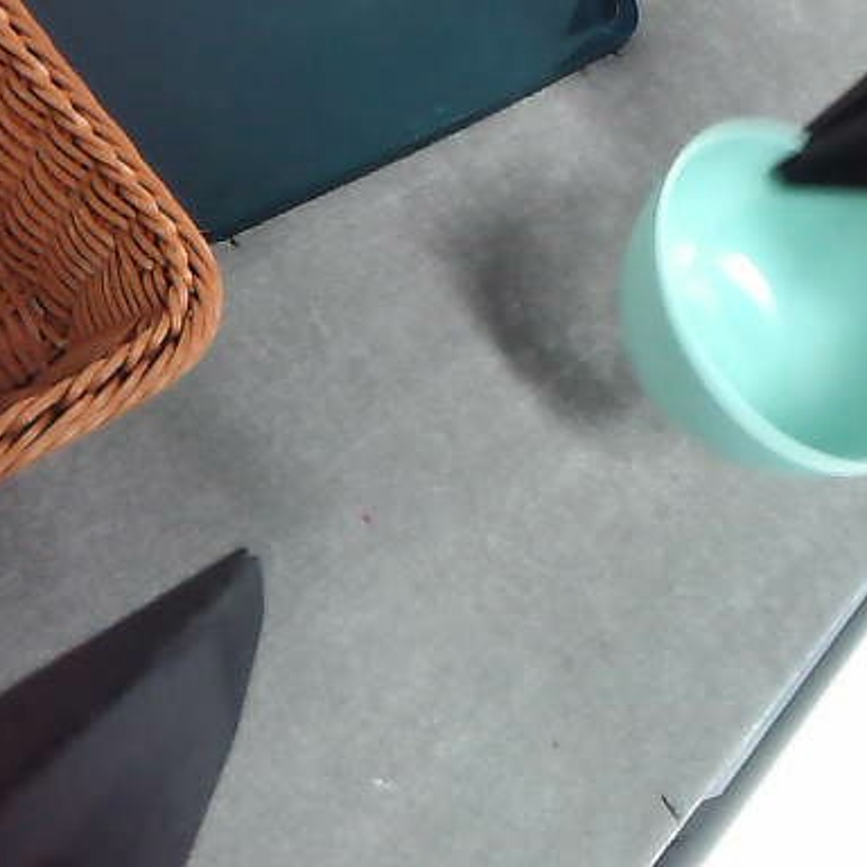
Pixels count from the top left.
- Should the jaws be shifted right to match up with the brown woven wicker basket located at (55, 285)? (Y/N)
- N
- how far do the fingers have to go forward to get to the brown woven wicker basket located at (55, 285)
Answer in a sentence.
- Along the tool axis, the brown woven wicker basket located at (55, 285) sits beyond the tool tip by 19.6 cm.
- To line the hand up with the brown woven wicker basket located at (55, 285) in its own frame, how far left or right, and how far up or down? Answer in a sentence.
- The sideways and vertical offset from the gripper's axis to the brown woven wicker basket located at (55, 285) is 16.1 cm left and 2.8 cm down.
